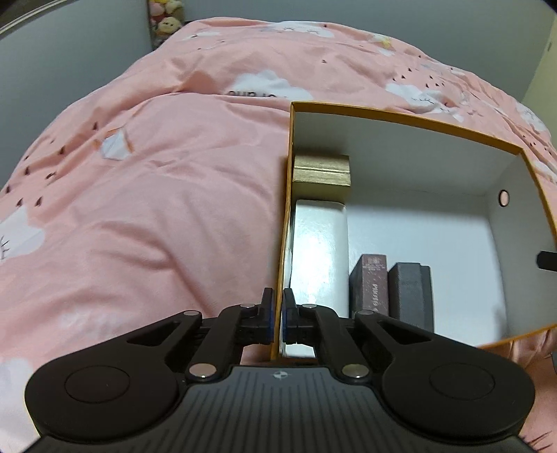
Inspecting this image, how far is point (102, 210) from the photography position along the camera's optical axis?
0.520ft

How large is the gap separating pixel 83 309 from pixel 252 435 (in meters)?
0.132

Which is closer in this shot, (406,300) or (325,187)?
(406,300)

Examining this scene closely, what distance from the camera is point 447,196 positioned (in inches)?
12.04

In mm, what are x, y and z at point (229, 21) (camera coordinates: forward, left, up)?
(748, 193, 824)

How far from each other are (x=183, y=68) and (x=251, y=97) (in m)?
0.148

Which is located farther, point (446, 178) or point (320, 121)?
point (446, 178)

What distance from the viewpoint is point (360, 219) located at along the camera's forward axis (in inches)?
11.70

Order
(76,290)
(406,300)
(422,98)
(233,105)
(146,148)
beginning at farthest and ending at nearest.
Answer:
(422,98), (233,105), (146,148), (406,300), (76,290)

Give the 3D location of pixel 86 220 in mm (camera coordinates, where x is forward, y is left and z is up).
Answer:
(148, 138, 9)

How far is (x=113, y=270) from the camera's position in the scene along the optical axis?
5.35 inches

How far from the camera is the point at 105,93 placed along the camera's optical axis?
0.328 m

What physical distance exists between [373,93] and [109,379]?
1.729 feet

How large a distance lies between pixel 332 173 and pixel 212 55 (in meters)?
0.322

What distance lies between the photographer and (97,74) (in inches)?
41.24

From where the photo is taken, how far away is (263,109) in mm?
351

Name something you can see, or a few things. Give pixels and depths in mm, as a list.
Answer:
- pink bed [139, 209]: 167 mm

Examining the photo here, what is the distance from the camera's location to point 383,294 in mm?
191
